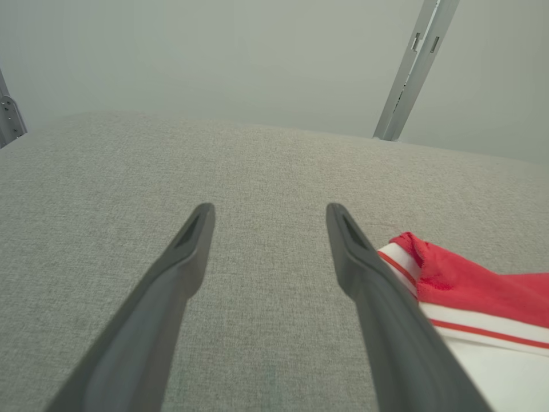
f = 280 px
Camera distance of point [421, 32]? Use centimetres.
62.6cm
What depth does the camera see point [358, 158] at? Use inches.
14.5in
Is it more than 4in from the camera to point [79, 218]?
yes
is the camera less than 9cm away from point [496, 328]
no
